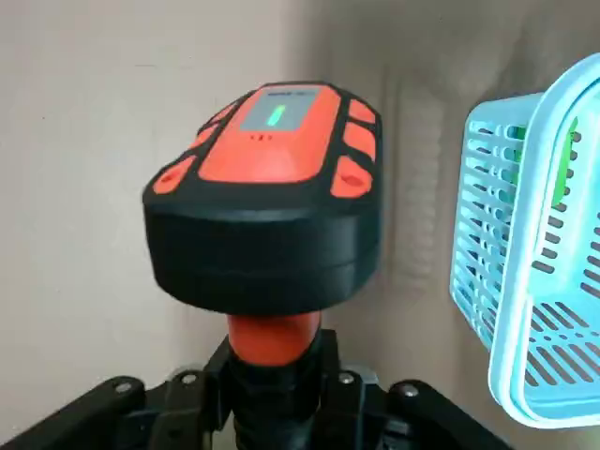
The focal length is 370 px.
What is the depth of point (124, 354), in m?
0.487
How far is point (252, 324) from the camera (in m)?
0.106
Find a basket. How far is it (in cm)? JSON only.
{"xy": [526, 276], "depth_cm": 28.1}
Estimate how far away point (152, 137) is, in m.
0.398
